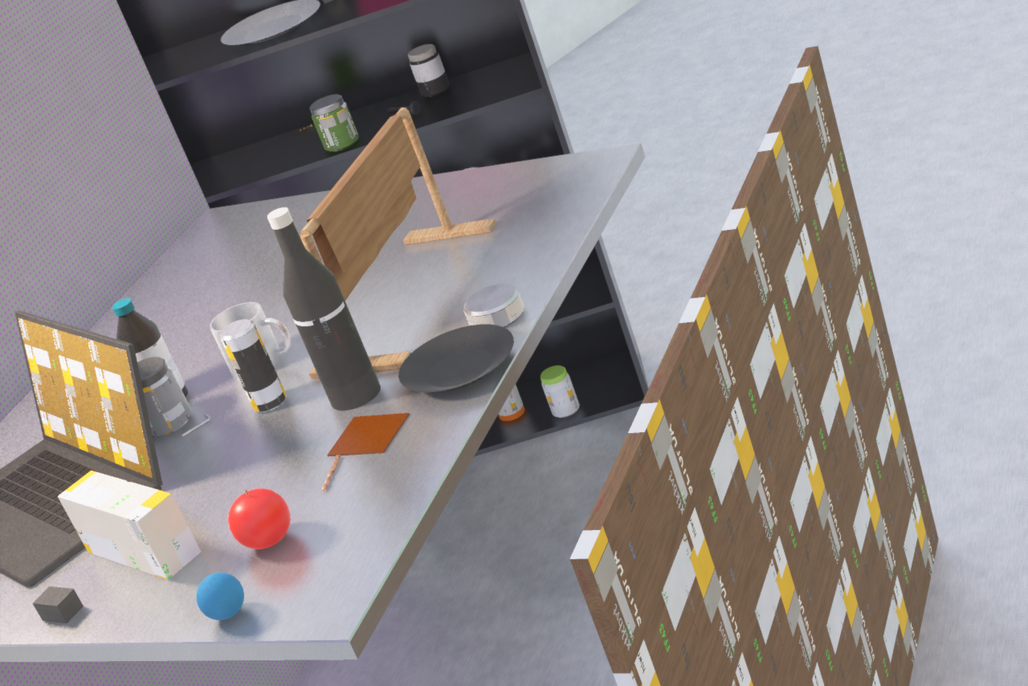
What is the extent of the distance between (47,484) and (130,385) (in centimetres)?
25.6

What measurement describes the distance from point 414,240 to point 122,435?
25.59 inches

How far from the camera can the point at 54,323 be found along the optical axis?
2.417 m

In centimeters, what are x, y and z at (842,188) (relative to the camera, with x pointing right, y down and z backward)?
(53.5, -25.2, -272.0)

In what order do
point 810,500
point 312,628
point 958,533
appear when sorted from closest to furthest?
1. point 312,628
2. point 810,500
3. point 958,533

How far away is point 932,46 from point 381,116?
2.180 meters

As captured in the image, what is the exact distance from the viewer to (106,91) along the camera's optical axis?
3017 mm

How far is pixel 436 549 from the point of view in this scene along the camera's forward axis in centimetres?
362.4

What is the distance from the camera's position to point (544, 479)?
12.227 ft

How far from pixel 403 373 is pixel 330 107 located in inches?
50.67

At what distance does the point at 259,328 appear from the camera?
2.523 m

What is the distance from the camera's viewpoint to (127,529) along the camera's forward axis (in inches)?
83.33

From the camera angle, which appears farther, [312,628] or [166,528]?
[166,528]

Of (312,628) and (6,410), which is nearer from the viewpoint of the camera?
(312,628)

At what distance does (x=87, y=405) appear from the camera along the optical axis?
241.4 cm

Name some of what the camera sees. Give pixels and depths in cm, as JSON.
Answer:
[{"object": "jar", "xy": [163, 397], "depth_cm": 244.8}, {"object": "block", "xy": [58, 604], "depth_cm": 210.2}]

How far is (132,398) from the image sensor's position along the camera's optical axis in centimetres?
229.9

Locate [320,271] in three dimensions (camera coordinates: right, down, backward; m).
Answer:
(-0.266, -0.098, -2.285)
